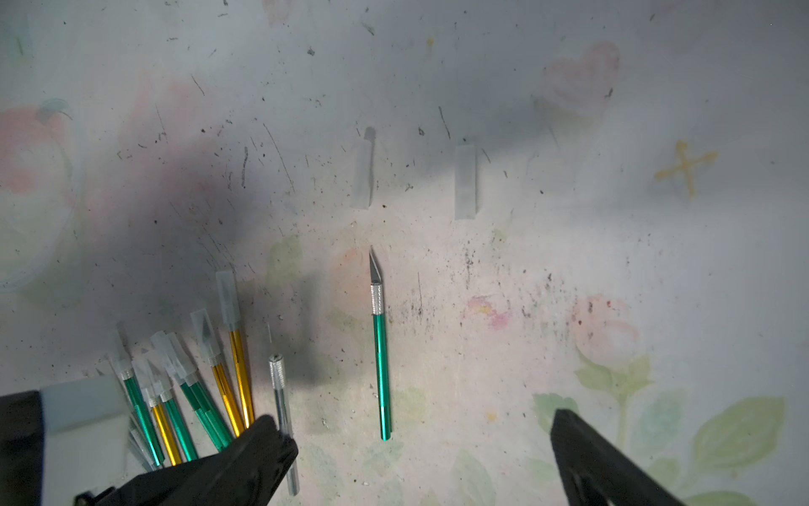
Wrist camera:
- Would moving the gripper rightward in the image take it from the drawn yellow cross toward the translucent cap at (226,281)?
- no
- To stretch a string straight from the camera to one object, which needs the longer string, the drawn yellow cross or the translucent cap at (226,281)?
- the translucent cap
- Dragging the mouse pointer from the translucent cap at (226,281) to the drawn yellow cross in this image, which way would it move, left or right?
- right
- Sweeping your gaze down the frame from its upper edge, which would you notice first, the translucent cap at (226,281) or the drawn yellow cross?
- the drawn yellow cross
